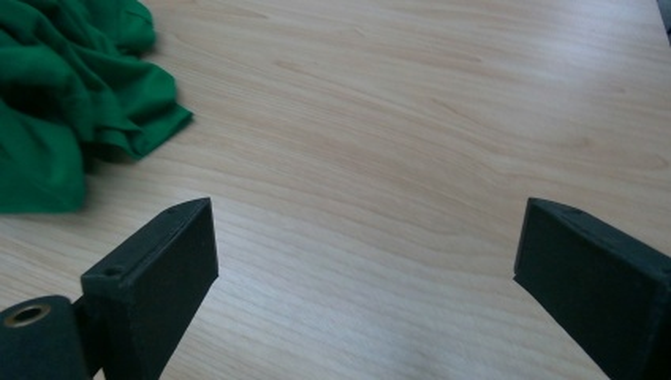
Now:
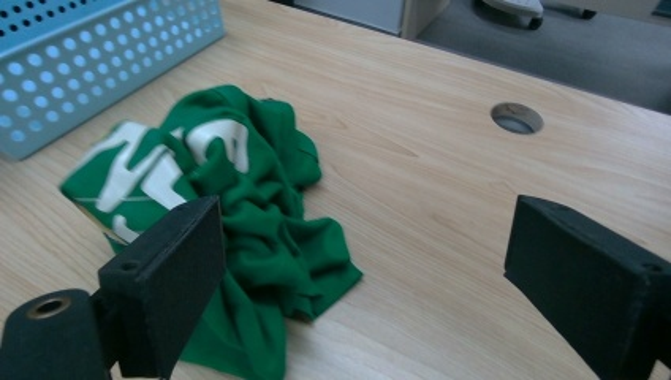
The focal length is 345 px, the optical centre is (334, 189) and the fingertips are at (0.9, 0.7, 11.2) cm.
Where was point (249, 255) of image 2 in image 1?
out of view
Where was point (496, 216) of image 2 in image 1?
[340, 55]
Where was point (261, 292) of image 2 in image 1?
[37, 108]
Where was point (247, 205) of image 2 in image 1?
out of view
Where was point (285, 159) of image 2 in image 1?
[101, 14]
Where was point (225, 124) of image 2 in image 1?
out of view
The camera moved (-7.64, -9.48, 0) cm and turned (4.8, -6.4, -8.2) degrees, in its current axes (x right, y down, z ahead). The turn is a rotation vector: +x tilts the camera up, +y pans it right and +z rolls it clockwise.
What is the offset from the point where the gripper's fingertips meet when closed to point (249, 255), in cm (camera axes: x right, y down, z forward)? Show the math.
Same point in image 1: out of view, so can't triangulate
Depth ≈ 15.8 cm
Right of the camera = (x - centre x) · depth / focal length = (249 - 334) · 15.8 / 345 = -3.9 cm
Down from the camera = (y - centre y) · depth / focal length = (255 - 189) · 15.8 / 345 = 3.0 cm
From the fingertips = (right, down, depth) - fingertips = (-3.9, 3.0, 15.8) - (0.9, 0.7, 11.2) = (-4.8, 2.3, 4.6) cm
Between the fingers? no
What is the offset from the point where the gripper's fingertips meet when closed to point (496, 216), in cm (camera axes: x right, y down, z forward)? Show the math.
Same point in image 1: (340, 55)
Lens distortion: small
Without the rotation = (340, 55) rotated by (-4.8, 6.4, 8.2) degrees = (395, 91)
Disparity in y = 91 - 216 = -125 px
Pixels from centre = 91 - 189 = -98 px
Depth = (focal length · move down - pixels from centre · move ahead) / disparity = (345 · (-9.48) - (-98) · 0) / (-125) = (-3270.6 - 0) / (-125) = -3270.6 / (-125) = 26.2 cm
Right of the camera = (x - centre x) · depth / focal length = (496 - 334) · 26.2 / 345 = 12.3 cm
Down from the camera = (y - centre y) · depth / focal length = (216 - 189) · 26.2 / 345 = 2.1 cm
From the fingertips = (right, down, depth) - fingertips = (12.3, 2.1, 26.2) - (0.9, 0.7, 11.2) = (11.4, 1.4, 15.0) cm
Between the fingers? no
